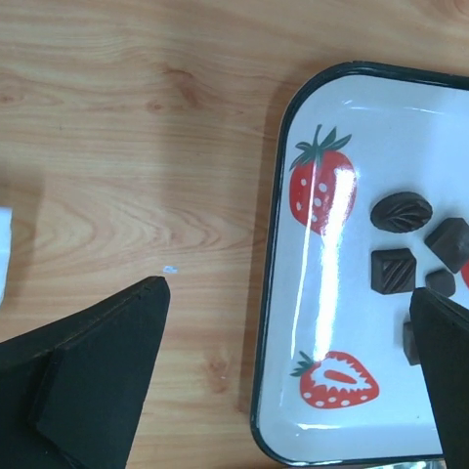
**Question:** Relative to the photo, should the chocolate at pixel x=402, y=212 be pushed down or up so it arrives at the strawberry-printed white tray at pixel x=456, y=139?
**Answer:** up

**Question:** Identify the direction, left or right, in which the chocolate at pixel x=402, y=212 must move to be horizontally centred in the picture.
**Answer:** left

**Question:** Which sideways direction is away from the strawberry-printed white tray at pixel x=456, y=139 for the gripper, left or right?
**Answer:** left

